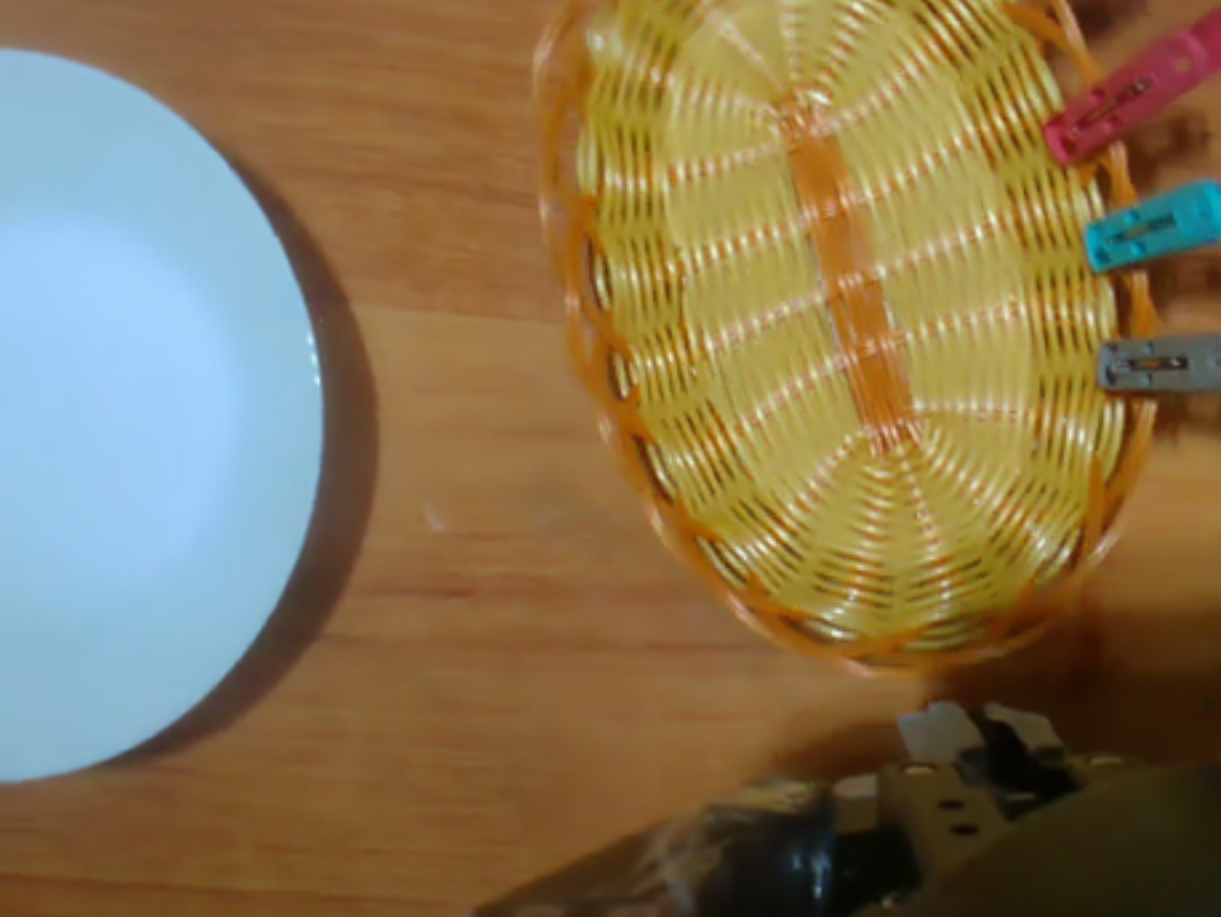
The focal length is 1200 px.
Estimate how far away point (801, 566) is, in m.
0.33
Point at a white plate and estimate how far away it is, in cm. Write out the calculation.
Pixel: (110, 366)
Opposite edges: (107, 75), (107, 758)
Size in the image = 758 - 75 = 683 px
Real size: about 18.6 cm
Depth = focal length * real size / size in the image = 1200 * 18.6 / 683 = 32.7 cm
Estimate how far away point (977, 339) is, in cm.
31.8
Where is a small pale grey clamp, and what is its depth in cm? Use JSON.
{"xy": [1182, 363], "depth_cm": 29.1}
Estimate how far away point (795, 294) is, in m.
0.33
